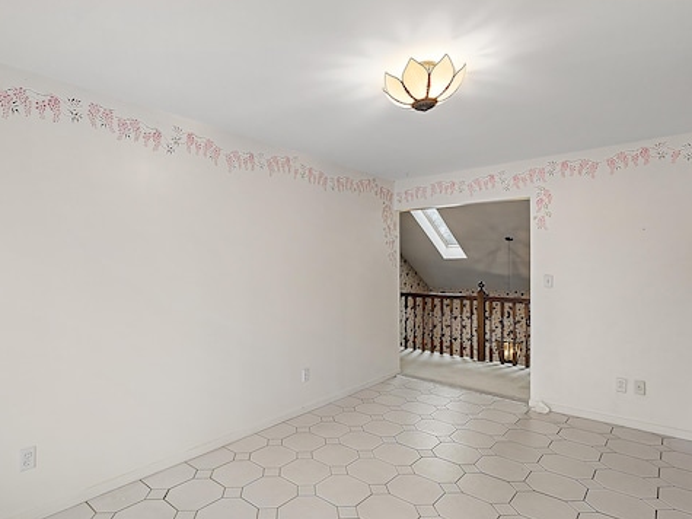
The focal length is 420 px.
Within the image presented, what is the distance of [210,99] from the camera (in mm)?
2469

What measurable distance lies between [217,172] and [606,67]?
92.9 inches

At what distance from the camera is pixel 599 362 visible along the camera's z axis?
12.2 ft

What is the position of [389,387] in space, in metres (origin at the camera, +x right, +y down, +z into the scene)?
(0.45, 1.38, 4.52)

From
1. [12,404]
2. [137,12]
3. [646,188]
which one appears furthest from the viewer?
[646,188]

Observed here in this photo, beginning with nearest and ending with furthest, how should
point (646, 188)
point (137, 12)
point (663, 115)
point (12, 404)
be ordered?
point (137, 12), point (12, 404), point (663, 115), point (646, 188)

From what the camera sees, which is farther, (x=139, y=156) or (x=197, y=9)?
(x=139, y=156)

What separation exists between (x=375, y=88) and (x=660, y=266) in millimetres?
2707

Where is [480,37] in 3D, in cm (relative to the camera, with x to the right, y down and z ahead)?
(56, -95, 188)

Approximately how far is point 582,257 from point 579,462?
171 cm

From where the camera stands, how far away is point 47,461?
6.78ft

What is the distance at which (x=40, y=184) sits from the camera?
208 centimetres

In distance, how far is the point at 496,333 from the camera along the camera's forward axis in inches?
298

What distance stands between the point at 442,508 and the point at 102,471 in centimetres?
194

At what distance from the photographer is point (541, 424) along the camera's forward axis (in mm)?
3563

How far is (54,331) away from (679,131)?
4.41 metres

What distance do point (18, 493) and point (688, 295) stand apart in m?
4.53

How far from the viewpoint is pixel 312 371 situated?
377 cm

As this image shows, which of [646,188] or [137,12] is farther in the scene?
[646,188]

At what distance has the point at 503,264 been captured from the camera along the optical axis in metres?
6.87

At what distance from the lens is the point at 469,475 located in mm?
2650

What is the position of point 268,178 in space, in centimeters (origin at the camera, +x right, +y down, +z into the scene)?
(-64, -65, 338)

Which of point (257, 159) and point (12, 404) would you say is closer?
point (12, 404)
